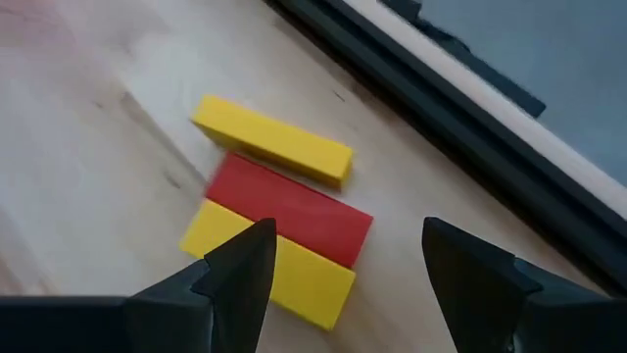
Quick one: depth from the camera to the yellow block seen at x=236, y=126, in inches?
Approximately 5.6 in.
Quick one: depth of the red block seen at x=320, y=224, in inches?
Approximately 5.5 in.
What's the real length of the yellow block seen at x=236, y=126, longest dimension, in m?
About 0.075 m, I think.
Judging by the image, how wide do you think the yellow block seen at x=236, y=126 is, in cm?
Close to 1.7 cm.
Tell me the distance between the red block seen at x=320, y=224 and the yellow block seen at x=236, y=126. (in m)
I'd say 0.057 m.
